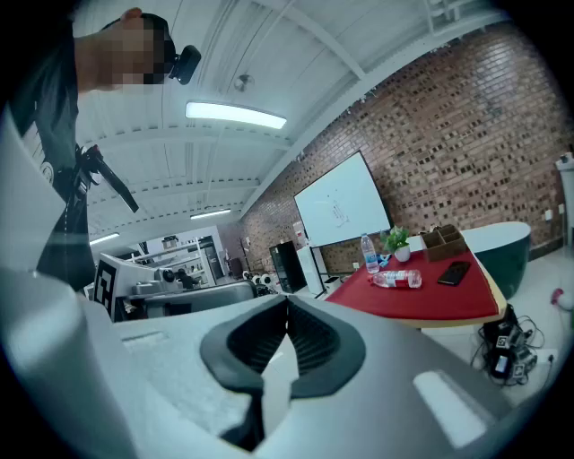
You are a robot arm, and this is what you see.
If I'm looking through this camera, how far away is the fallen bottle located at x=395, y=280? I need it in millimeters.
426 millimeters

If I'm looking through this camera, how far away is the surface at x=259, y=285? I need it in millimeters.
3352 millimeters

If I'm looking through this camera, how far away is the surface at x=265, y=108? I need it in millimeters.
1600 millimeters

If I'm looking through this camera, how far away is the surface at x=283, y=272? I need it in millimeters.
2813 millimeters

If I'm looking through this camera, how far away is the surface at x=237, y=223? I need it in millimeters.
5389 millimeters

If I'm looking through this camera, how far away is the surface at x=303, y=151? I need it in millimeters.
2255 millimeters

